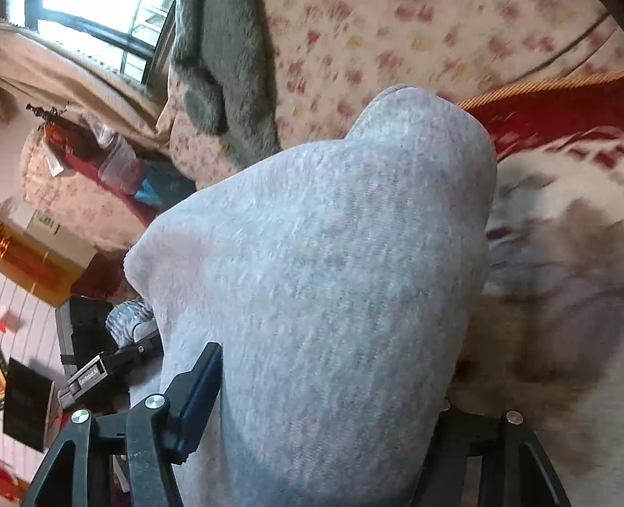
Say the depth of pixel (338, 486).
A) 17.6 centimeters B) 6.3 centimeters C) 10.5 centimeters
B
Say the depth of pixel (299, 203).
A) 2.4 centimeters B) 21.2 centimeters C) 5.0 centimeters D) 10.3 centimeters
D
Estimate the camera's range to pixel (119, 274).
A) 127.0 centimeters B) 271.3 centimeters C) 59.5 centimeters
A
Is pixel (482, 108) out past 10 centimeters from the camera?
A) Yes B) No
A
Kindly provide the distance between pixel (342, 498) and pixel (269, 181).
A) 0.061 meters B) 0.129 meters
B
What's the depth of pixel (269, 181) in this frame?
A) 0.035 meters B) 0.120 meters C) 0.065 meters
B
